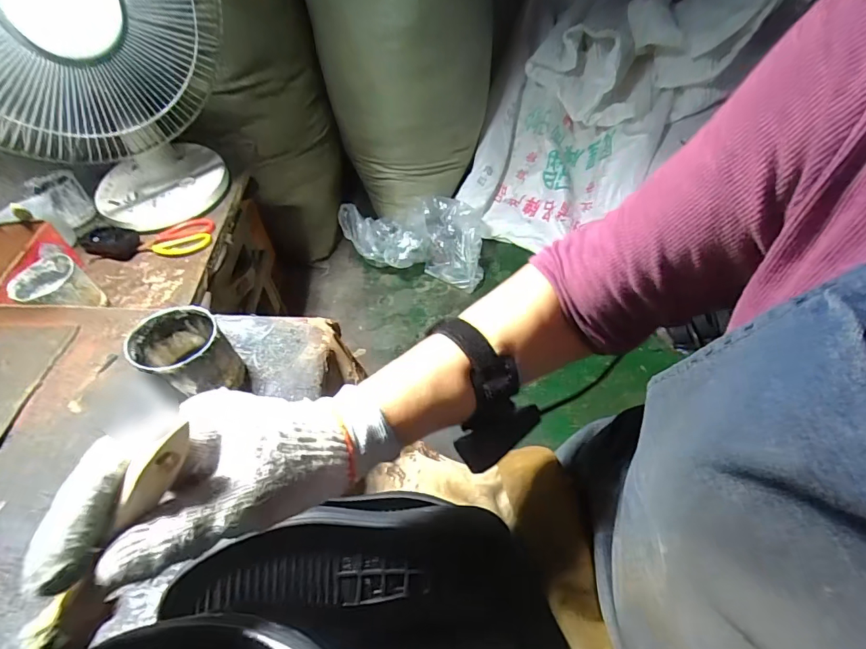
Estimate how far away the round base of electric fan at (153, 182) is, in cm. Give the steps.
Opposite edges: (97, 211), (225, 164)
Actual size ≈ 26.9 cm
Apparent size = √((225 − 97)² + (211 − 164)²) = 136 px
Focal length ≈ 450 px
Distance = focal length × actual size ÷ apparent size = 450 × 26.9 ÷ 136 = 89.0 cm
